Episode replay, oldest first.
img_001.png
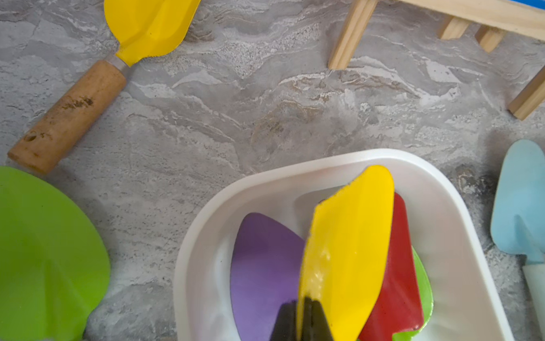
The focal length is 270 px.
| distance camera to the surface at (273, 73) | 227 millimeters |
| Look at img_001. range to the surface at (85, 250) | 189 millimeters |
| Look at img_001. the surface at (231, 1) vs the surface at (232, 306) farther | the surface at (231, 1) |
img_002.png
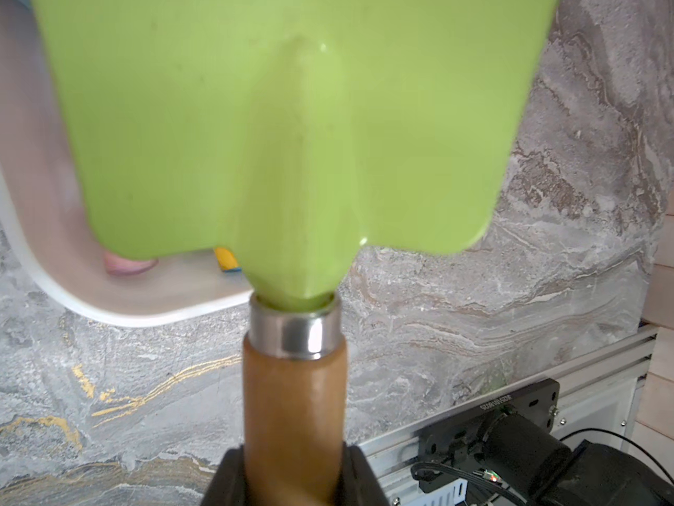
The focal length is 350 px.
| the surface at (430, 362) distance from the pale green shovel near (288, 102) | 322 millimeters |
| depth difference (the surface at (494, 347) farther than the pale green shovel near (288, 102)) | 328 millimeters |
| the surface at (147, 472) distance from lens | 225 millimeters |
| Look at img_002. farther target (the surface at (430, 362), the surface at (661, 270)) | the surface at (661, 270) |
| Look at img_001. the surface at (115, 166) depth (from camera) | 207 millimeters |
